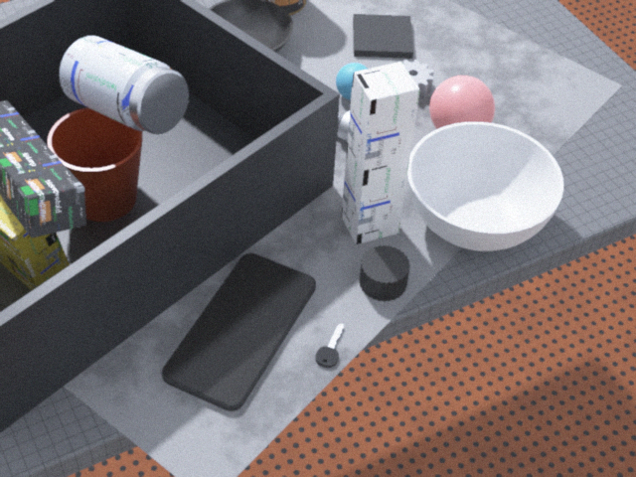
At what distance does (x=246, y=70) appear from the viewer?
1042 millimetres

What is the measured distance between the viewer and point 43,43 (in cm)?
107.0

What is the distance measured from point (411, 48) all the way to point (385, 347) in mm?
800

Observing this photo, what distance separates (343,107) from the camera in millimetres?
1142

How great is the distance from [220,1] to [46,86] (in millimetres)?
256

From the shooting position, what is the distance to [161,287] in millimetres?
928

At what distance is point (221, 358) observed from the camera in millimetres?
912

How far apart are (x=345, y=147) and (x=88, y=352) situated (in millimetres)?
355

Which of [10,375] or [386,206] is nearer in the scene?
[10,375]

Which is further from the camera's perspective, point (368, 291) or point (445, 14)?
point (445, 14)

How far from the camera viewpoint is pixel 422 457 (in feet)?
5.725

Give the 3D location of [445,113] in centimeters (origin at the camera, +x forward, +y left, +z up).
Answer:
(107.3, -12.8, 12.5)

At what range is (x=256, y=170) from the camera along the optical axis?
939mm

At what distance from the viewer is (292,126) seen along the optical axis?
3.097 feet

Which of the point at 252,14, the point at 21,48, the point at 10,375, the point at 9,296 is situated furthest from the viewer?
the point at 252,14

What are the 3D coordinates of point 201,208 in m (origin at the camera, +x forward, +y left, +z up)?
(0.905, 0.099, 0.026)

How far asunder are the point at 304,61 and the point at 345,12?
0.337 ft
